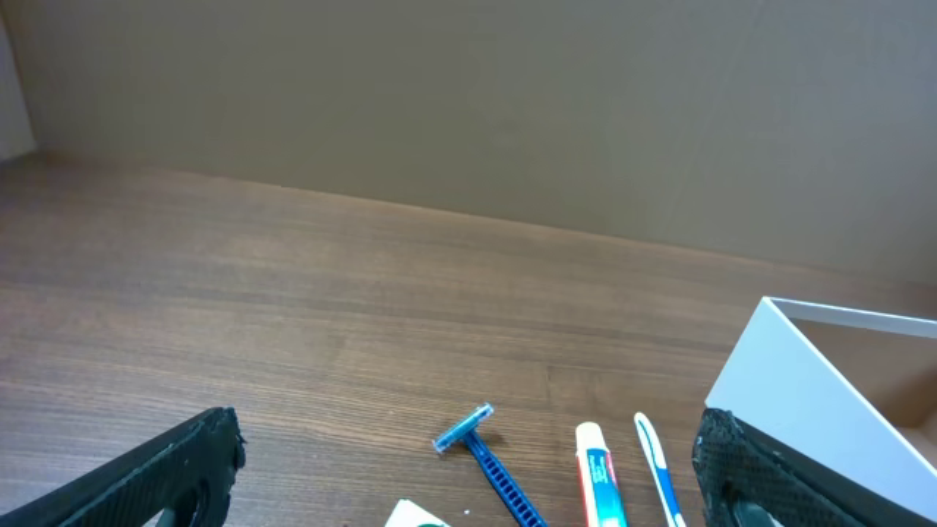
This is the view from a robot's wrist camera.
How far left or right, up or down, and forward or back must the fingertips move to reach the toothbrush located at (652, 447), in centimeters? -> Right: 12.0 cm, down: 17.3 cm, forward: 15.6 cm.
